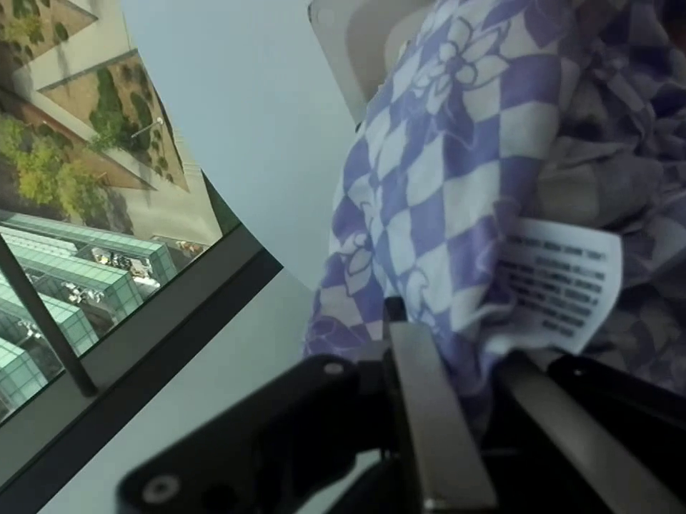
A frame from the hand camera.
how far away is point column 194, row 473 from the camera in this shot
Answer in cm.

8.4

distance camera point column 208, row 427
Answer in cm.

9.7

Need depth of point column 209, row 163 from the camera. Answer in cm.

81.4

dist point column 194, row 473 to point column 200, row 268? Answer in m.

1.728

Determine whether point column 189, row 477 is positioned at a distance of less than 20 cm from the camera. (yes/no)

Yes.

